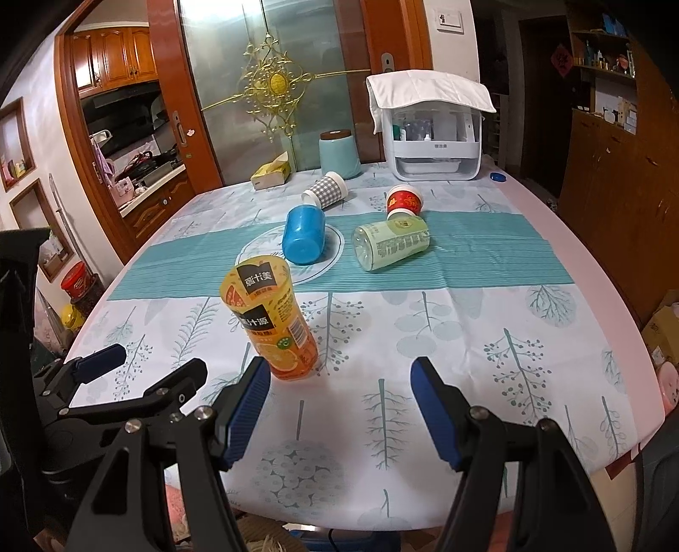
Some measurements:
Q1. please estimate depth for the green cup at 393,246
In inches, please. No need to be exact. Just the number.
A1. 14

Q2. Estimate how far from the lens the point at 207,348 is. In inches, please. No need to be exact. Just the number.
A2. 13

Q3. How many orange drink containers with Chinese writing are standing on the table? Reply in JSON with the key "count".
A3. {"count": 1}

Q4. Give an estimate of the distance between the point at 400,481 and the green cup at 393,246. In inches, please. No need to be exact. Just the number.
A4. 11

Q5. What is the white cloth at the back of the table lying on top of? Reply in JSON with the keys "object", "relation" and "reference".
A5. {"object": "white cloth", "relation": "on top of", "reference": "white storage box"}

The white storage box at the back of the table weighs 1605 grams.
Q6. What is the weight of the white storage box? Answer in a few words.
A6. 1605 grams

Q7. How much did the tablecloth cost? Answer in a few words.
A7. Can't tell from the photo.

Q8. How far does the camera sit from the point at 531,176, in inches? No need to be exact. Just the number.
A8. 92

